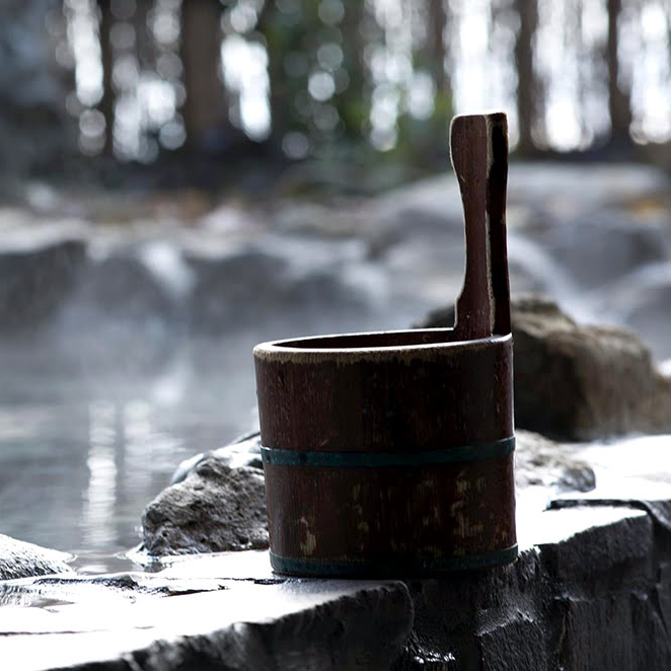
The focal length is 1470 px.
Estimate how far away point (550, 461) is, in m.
2.887
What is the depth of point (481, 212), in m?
2.275
